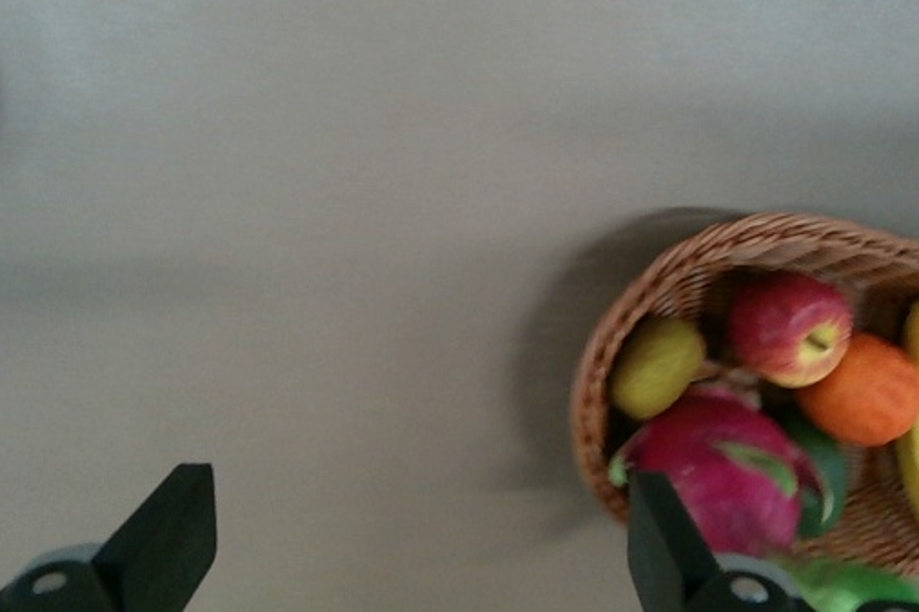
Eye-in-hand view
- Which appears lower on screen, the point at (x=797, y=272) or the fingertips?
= the fingertips
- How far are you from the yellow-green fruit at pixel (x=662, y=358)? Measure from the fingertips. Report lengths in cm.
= 29.4
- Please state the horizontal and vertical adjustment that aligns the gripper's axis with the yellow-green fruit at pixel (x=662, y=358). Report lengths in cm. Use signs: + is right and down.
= (12.9, 3.1)
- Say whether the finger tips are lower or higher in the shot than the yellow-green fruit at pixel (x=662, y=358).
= lower
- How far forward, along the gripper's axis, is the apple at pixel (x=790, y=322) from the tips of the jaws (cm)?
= 25.9
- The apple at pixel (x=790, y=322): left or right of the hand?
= right
